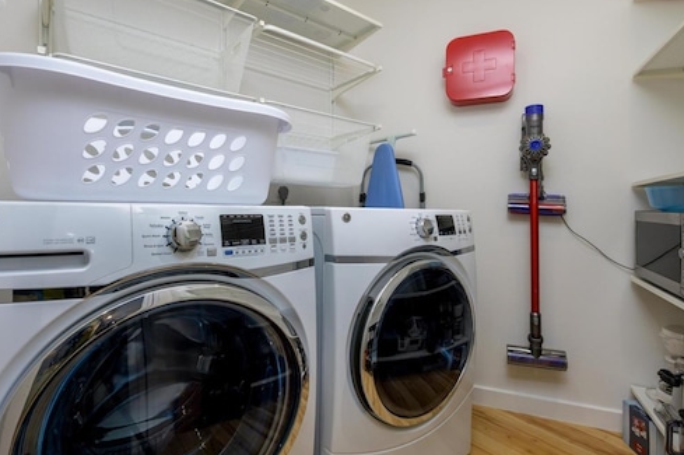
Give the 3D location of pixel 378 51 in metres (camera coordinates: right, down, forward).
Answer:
(0.21, -1.01, 1.95)

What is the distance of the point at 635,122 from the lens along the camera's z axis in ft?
4.91

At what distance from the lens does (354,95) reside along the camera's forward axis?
78.7 inches

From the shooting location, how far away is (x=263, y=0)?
1.45 meters

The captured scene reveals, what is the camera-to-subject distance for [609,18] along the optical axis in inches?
59.6

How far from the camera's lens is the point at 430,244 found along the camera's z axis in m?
1.11

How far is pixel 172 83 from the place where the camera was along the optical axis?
110 centimetres

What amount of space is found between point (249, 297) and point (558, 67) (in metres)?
1.75

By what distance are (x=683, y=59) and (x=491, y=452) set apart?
1.73m

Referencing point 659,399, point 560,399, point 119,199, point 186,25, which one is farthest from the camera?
point 560,399

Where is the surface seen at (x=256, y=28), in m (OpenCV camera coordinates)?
(-0.30, -0.69, 1.19)

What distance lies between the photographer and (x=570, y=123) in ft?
5.24

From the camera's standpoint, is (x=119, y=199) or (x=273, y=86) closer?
(x=119, y=199)

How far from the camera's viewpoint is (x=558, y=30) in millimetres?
1604

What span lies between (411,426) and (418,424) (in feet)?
0.12

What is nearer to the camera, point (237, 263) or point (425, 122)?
point (237, 263)

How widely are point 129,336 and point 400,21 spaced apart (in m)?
1.97

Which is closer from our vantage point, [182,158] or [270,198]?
[182,158]

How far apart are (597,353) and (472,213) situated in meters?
0.83

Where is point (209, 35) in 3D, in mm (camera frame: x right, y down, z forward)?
(-450, -653, 1169)

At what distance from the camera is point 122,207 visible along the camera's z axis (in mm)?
631

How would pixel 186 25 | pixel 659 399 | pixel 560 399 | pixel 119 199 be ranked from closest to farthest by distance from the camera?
1. pixel 119 199
2. pixel 186 25
3. pixel 659 399
4. pixel 560 399

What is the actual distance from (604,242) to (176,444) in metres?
1.78
